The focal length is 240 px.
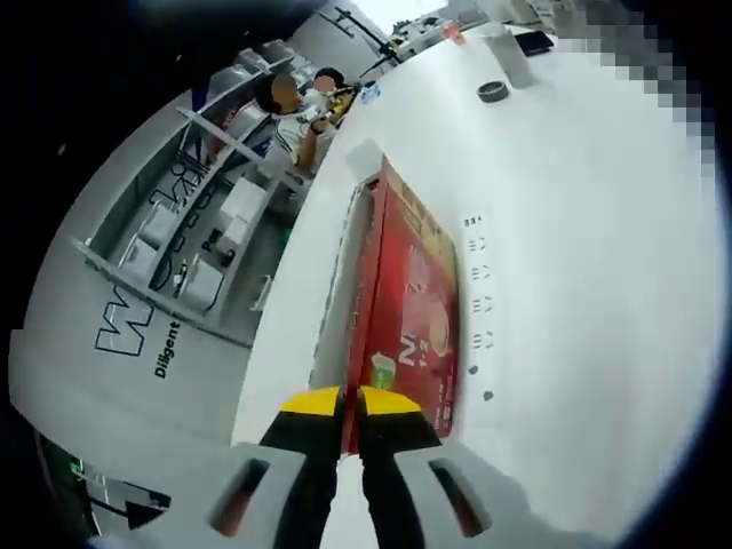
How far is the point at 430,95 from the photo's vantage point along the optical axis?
609mm

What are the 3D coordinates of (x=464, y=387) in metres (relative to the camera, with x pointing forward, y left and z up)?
(0.220, -0.113, -0.116)

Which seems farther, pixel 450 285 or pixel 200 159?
pixel 200 159

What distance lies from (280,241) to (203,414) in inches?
79.19

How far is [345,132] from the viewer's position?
1008 millimetres

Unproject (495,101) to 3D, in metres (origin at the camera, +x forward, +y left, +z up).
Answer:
(0.372, -0.314, 0.403)

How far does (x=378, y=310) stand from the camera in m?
0.155

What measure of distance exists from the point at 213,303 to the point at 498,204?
1805 millimetres

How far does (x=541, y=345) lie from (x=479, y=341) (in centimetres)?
7.1

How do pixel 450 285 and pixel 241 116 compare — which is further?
pixel 241 116

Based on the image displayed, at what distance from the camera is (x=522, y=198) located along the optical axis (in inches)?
10.28

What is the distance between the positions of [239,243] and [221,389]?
1367 mm

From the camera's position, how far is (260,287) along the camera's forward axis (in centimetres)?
231.0

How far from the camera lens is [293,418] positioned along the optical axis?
7.8 centimetres

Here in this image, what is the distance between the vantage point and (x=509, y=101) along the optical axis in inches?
13.54

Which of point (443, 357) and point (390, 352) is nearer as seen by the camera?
point (390, 352)

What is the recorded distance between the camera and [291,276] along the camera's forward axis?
0.641m

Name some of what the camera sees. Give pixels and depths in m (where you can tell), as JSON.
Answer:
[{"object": "red Nescafe coffee box", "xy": [414, 300], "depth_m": 0.195}, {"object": "white cup", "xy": [503, 52]}, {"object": "lid", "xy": [493, 92], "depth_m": 0.357}, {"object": "white table", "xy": [572, 263]}]
